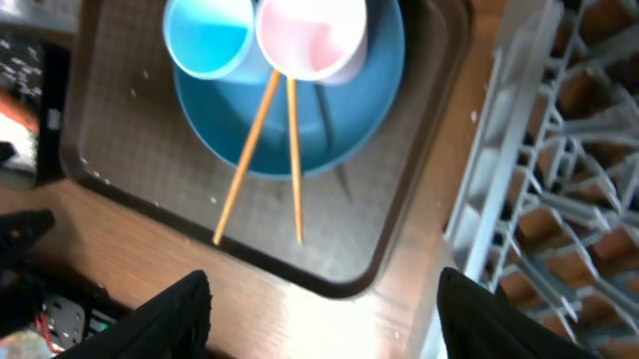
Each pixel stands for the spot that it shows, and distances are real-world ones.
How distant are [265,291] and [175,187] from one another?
15.2 cm

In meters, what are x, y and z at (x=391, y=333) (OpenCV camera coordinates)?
(0.072, 0.149, 0.307)

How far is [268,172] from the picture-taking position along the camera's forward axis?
28.0 cm

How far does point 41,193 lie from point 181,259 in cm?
22.9

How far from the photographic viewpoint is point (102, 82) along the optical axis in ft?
1.244

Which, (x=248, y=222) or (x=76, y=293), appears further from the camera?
(x=76, y=293)

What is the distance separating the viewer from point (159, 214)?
369mm

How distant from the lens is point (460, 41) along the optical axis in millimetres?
266

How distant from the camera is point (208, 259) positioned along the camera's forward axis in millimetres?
362

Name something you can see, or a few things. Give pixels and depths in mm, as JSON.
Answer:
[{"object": "rack wall", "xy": [479, 170], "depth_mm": 218}]

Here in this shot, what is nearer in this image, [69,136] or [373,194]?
[373,194]

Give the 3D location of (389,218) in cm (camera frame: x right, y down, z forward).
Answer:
(6.7, 3.7, 29.5)

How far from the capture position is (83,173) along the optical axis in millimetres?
401

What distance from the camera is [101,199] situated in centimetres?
39.8

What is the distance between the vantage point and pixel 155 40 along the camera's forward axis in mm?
352

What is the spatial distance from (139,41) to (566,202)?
426 mm

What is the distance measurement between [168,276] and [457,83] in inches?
14.55

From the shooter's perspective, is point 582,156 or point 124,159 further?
point 124,159
